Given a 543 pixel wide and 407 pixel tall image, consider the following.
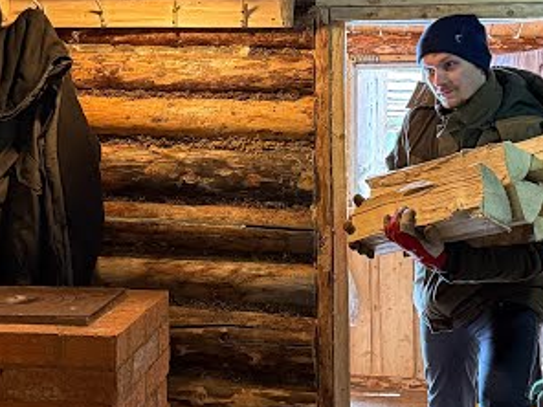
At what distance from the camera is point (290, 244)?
431 cm

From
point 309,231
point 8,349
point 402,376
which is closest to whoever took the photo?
point 8,349

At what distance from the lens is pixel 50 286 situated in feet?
12.2

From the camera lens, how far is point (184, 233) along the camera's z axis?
14.3 feet

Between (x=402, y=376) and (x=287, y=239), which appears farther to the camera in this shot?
(x=402, y=376)

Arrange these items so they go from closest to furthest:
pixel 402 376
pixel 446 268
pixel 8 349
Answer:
pixel 8 349, pixel 446 268, pixel 402 376

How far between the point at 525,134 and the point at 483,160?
1.84ft

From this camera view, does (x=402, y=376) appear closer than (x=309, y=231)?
No

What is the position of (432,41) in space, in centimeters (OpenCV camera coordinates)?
(63, -64, 363)

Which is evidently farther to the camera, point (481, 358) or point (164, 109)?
point (164, 109)

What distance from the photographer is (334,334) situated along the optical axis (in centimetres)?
433

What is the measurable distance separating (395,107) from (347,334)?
3855 mm

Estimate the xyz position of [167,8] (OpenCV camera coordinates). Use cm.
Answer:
(-50, -93, 426)

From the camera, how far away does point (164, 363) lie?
3686mm

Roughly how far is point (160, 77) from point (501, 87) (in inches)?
63.6

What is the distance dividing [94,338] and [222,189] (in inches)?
67.4

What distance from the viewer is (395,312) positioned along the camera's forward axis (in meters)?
7.47

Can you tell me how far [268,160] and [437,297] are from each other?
108cm

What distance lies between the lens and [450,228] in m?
3.27

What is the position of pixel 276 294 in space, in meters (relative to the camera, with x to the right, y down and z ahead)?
(0.02, 0.44, 4.32)

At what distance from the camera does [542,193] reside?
9.99 feet

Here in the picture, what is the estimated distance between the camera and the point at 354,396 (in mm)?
7266

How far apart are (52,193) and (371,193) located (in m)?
1.41
